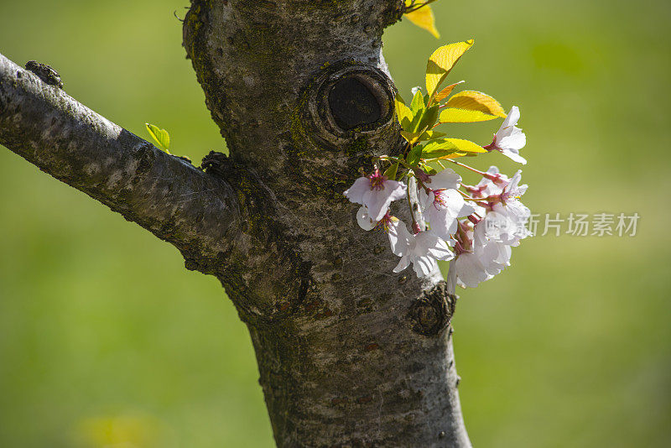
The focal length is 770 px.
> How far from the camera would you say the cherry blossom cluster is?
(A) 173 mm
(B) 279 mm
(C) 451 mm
(C) 451 mm
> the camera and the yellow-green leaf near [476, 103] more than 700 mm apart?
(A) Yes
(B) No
(B) No
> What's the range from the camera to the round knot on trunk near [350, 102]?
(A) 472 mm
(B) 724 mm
(A) 472 mm
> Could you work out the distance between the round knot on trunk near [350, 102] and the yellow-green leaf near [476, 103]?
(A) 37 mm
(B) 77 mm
(B) 77 mm
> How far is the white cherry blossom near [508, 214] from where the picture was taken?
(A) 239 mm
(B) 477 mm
(B) 477 mm
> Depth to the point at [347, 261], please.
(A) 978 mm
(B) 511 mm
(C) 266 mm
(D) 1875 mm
(B) 511 mm
